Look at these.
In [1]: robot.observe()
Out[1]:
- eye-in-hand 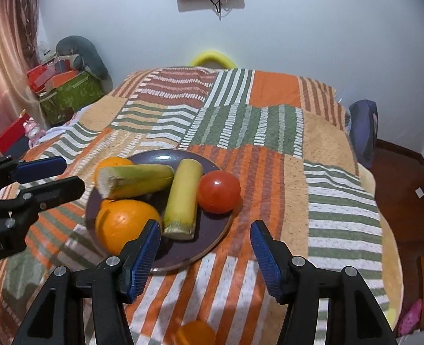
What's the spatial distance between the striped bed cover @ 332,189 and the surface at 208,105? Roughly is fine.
0.31 metres
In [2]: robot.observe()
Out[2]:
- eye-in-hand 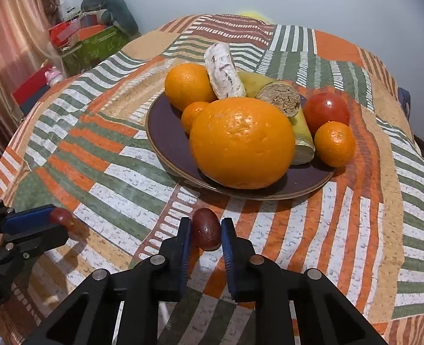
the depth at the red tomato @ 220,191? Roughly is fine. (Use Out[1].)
0.20 metres
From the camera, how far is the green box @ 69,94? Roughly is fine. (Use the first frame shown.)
1.04 metres
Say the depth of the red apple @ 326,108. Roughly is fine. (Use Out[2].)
0.14 metres
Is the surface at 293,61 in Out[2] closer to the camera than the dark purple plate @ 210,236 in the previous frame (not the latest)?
No
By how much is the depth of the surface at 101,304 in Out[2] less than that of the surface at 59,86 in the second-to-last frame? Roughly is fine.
0.90 metres
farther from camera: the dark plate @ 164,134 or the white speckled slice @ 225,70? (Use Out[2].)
The dark plate
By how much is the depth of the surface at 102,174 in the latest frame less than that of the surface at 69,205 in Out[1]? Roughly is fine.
0.07 metres
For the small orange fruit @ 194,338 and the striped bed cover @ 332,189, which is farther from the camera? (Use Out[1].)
The striped bed cover
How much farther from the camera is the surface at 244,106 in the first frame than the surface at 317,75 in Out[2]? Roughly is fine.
0.12 metres
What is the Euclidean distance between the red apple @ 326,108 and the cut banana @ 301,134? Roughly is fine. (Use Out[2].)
0.05 metres
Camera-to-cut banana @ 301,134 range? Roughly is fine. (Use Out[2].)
0.13 metres
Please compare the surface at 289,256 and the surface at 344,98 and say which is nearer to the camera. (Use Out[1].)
The surface at 289,256
